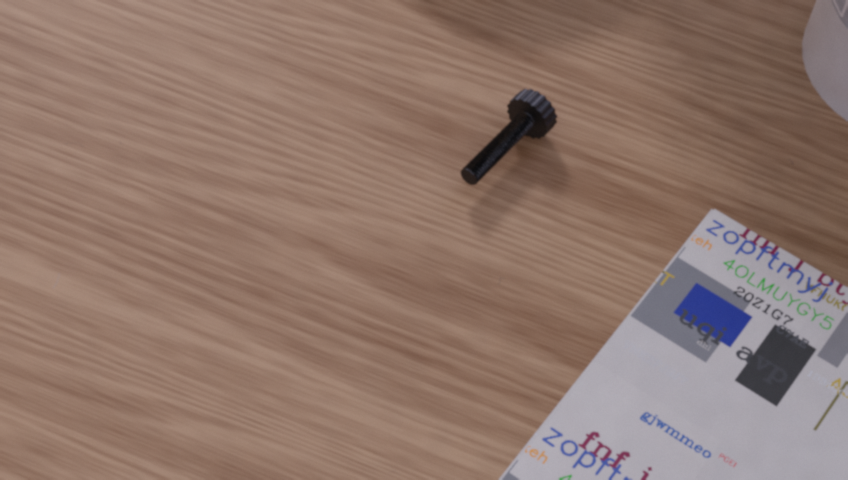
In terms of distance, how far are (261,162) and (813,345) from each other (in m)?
0.216

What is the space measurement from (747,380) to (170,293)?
0.207 metres

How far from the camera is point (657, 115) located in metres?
0.719

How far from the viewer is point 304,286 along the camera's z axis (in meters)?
0.656

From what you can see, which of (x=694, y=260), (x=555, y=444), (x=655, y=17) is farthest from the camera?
(x=655, y=17)

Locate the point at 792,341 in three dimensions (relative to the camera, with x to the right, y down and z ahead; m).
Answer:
(0.131, 0.036, 0.643)

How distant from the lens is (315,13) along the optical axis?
734mm

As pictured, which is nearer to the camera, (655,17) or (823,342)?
(823,342)

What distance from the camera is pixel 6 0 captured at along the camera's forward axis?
0.722 metres

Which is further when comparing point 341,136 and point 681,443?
point 341,136

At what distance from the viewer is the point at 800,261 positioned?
0.663m

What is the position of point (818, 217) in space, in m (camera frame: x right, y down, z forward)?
(0.152, -0.009, 0.696)

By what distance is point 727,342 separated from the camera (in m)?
0.640

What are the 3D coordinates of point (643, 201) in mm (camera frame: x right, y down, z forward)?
(84, -15, 693)

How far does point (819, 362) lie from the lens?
25.13 inches

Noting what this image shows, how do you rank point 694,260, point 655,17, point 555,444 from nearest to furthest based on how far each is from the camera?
point 555,444 → point 694,260 → point 655,17

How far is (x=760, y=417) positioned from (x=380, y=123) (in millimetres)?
188

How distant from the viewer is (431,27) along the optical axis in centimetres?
73.5

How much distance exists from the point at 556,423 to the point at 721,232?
10.7cm

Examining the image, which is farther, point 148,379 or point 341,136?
point 341,136

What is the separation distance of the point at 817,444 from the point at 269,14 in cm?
27.9

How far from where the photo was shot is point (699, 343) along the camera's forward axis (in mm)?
638

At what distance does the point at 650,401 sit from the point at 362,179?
143 mm
